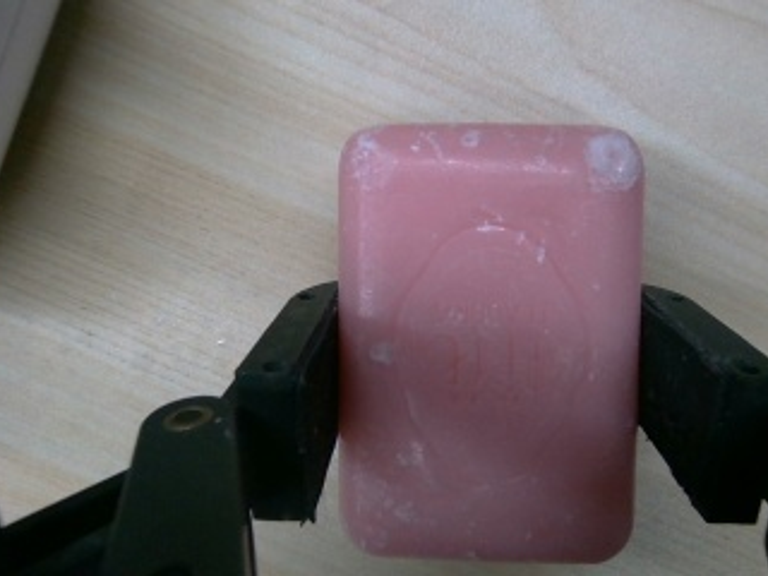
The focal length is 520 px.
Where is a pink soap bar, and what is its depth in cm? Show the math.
Location: (490, 210)
Opposite edges: (343, 339), (638, 345)
Size in pixels = sqrt((638 - 343)^2 + (345 - 339)^2) = 295 px
True size ≈ 4.6 cm
Distance = focal length * true size / size in pixels = 520 * 4.6 / 295 = 8.1 cm
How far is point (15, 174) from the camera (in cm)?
12.5
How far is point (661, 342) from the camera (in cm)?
8.1
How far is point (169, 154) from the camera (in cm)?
12.2
